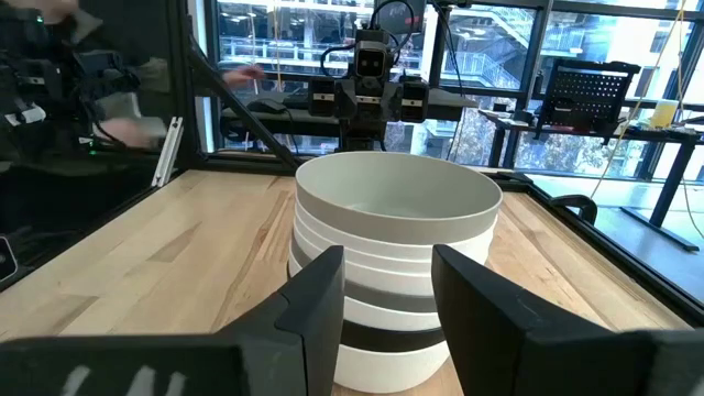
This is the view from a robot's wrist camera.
(1) How far in front of the end effector tip, along its axis, is the top white bowl located at <397, 198>? Roughly is fine. Reply in plain English.
Solution: Ignoring sideways offset, the top white bowl located at <397, 198> is ahead of the fingertips along the gripper's axis by 225 mm.
(2) How much left-right adjustment before the fingers are lined up with the top white bowl located at <397, 198>? Roughly is fine. Reply in plain English.
Solution: Measured left/right from the fingertips, the top white bowl located at <397, 198> sits 27 mm to the right.
